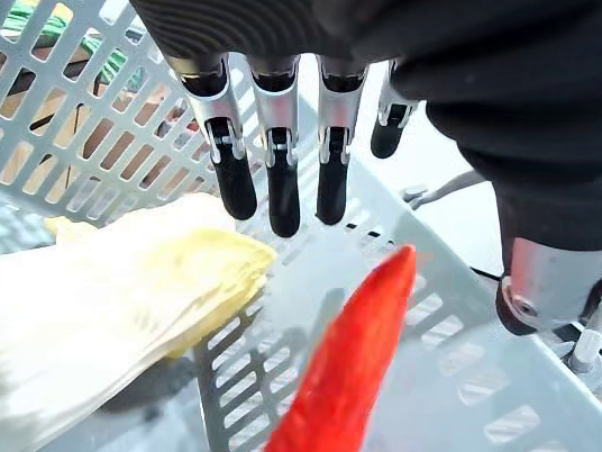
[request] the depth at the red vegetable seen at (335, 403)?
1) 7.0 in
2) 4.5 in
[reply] 2
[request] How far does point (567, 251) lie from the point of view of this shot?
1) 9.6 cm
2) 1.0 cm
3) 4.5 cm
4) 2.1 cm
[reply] 1
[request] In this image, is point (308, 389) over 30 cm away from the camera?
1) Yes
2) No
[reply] 2
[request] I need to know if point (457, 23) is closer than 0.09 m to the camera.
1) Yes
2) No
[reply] 1
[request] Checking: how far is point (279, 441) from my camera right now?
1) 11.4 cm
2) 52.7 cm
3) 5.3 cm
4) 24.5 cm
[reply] 1
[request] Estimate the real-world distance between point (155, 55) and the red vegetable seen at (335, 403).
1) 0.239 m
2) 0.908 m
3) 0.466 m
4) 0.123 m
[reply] 1
